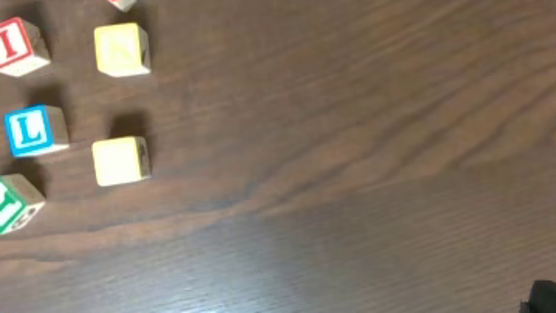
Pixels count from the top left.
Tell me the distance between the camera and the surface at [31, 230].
0.372 metres
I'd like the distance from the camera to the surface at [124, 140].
0.341 metres
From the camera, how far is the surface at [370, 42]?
0.373 metres
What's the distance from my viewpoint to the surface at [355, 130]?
0.374 metres
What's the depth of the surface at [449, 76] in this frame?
0.374 metres
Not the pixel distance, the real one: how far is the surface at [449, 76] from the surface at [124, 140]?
0.238 metres
